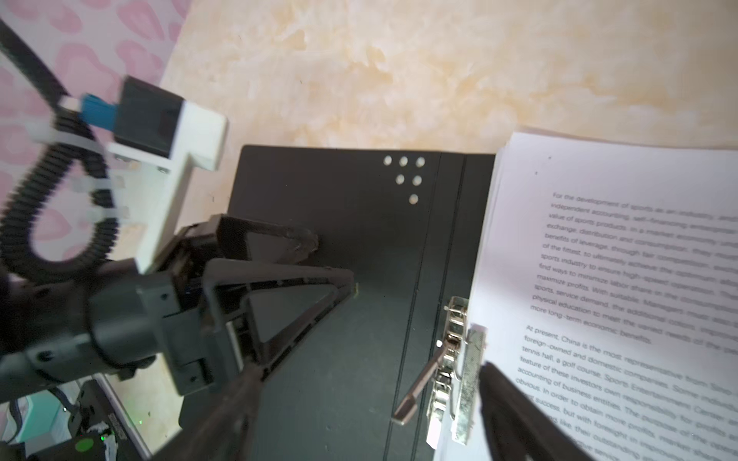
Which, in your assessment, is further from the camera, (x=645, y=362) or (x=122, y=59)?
(x=122, y=59)

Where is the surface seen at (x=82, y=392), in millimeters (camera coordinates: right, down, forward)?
(-396, 210, 358)

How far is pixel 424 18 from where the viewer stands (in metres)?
0.238

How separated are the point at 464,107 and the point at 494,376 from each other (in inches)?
7.61

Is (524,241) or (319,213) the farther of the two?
(319,213)

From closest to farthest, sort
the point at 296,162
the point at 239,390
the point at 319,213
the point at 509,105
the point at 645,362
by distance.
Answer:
the point at 239,390
the point at 645,362
the point at 509,105
the point at 319,213
the point at 296,162

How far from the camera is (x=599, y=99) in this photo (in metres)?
0.173

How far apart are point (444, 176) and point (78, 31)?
0.579m

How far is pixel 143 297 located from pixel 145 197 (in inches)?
1.92

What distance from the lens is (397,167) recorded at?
225 mm

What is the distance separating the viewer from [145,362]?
15.0 centimetres

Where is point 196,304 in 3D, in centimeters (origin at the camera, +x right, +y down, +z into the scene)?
(-8.7, 3.5, 13.3)

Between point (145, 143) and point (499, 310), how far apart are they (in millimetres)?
224

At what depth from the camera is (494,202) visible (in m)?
0.186

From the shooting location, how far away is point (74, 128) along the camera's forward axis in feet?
0.379

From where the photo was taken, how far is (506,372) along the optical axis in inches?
6.66

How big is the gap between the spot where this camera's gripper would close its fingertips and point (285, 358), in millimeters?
64

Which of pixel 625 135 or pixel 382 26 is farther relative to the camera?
pixel 382 26

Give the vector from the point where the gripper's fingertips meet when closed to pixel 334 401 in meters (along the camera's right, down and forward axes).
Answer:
(-0.026, 0.083, 0.122)

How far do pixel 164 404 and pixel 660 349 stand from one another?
45.0cm

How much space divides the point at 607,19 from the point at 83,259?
0.352 meters

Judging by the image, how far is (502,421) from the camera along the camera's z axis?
6.8 centimetres

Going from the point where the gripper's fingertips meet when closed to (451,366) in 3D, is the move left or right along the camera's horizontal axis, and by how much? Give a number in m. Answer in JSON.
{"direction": "right", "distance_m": 0.061}

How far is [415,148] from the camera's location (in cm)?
22.2

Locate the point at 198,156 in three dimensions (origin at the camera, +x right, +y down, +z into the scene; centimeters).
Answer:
(-8.9, -3.7, 13.7)

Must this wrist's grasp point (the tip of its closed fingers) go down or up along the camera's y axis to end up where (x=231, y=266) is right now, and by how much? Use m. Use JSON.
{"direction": "up", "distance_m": 0.034}

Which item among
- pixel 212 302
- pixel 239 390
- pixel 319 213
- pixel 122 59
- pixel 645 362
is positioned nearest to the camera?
pixel 239 390
